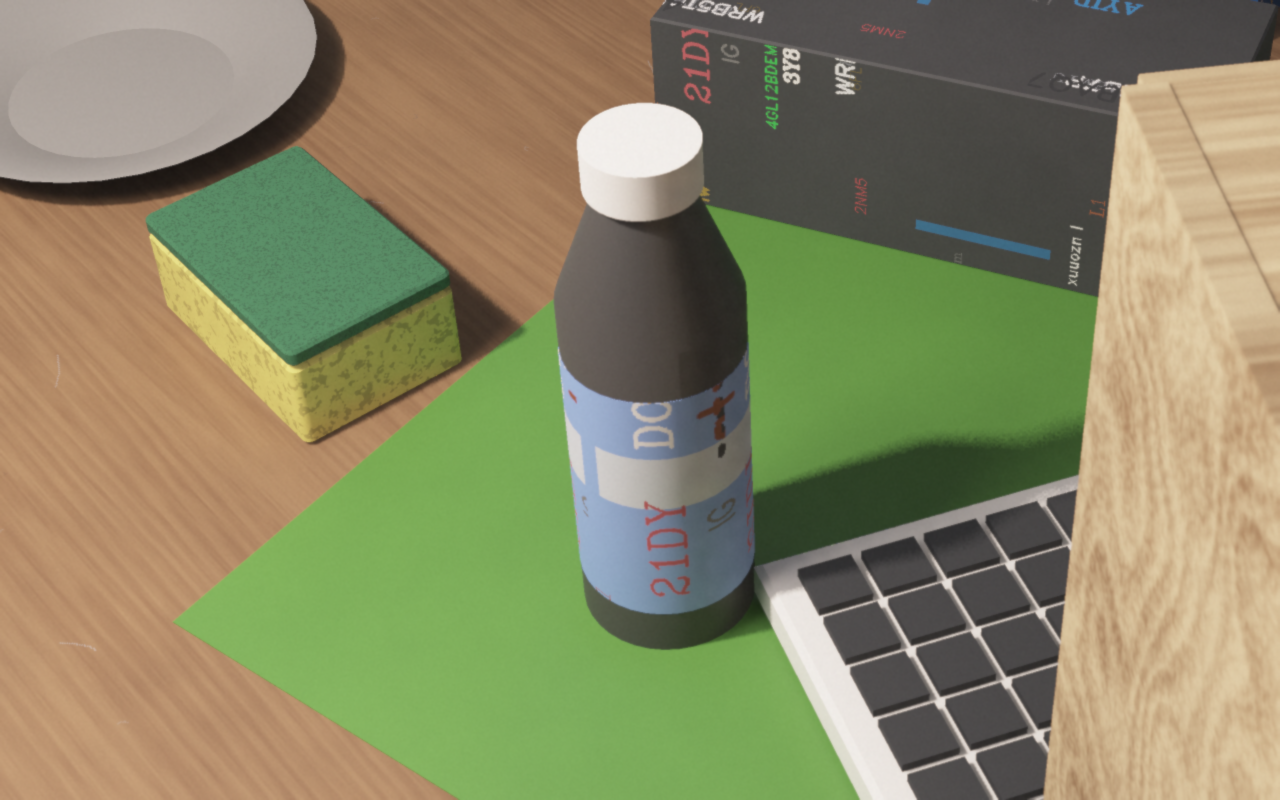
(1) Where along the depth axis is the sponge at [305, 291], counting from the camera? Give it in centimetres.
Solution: 68.4 centimeters
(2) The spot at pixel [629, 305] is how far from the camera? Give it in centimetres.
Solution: 54.1 centimeters
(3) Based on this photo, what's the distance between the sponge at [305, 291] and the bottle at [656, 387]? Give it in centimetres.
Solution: 17.3 centimeters
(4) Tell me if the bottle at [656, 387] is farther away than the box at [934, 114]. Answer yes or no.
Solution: no
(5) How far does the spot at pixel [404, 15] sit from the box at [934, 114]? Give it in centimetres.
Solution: 25.7 centimeters
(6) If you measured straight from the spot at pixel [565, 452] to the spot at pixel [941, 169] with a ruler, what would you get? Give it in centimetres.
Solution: 15.3 centimeters
